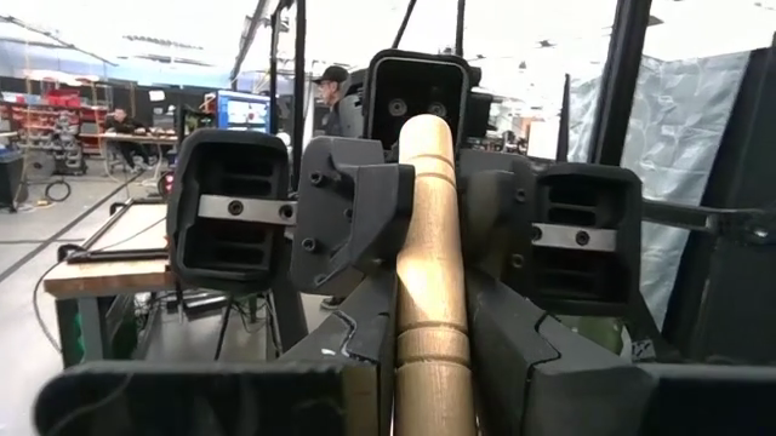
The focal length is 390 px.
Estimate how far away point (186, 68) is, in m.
4.97
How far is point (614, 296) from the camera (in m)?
0.16
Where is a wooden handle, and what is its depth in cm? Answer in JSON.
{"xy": [434, 403], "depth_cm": 7.9}
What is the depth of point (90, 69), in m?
4.70
